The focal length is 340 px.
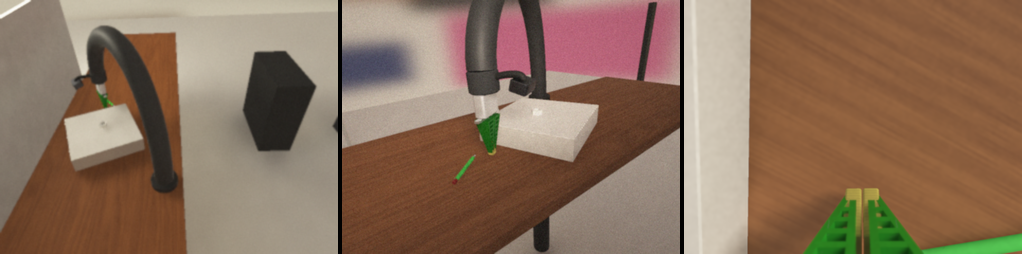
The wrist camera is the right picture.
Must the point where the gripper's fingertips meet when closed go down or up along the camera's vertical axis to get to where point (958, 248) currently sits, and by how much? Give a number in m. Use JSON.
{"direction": "down", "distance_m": 0.028}

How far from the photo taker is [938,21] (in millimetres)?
154

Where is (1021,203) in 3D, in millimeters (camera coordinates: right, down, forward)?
(88, 40, 178)

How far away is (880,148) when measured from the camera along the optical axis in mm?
171

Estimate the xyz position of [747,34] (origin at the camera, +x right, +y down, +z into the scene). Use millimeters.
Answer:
(-47, -41, 151)

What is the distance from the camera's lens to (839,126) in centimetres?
16.8

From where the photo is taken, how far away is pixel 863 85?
0.162 metres

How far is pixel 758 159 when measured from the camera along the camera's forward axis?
173 millimetres

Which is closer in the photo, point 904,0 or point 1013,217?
point 904,0

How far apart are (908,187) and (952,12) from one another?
0.288ft

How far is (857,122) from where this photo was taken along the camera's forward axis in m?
0.167

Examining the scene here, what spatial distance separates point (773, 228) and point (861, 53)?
103 millimetres

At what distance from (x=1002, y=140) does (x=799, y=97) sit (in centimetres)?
10.2

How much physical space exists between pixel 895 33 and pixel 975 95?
0.158 ft

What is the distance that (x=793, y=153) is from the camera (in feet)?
0.564

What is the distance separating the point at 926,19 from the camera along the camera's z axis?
6.05 inches

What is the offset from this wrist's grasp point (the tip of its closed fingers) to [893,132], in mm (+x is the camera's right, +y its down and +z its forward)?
(16, -32, 3)

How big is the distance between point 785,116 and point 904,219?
8.2 centimetres

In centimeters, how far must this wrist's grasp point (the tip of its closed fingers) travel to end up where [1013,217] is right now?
8.3

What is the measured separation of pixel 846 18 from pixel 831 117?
0.046 meters

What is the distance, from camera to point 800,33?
0.511 ft

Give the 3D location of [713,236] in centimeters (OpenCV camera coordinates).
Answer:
(-5.4, 4.3, 13.3)

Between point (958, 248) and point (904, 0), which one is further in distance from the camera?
point (958, 248)
